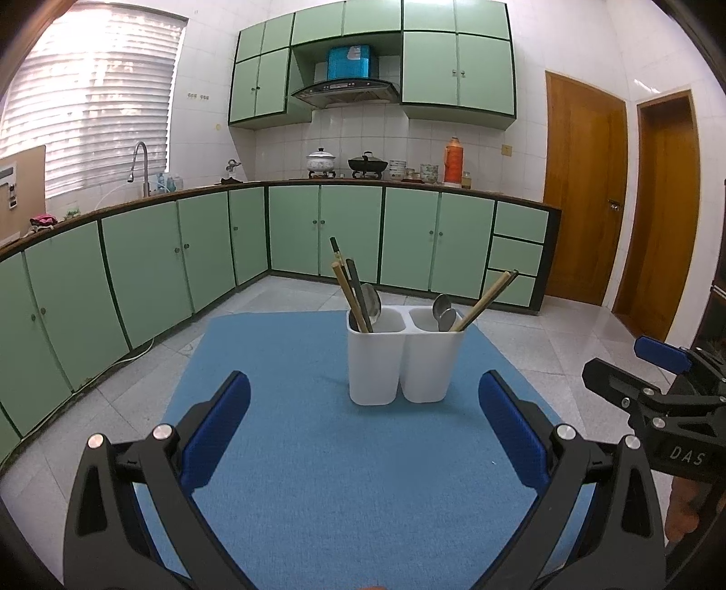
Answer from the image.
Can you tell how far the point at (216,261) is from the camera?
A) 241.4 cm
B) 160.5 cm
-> B
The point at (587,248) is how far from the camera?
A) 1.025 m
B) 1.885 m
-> B
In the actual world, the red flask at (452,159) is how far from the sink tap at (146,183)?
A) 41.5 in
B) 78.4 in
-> B
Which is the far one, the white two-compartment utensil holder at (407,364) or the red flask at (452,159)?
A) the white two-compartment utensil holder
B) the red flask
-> B
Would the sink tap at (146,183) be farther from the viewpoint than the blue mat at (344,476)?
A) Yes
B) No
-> A
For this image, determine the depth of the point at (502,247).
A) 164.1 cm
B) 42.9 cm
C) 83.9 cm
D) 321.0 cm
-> A
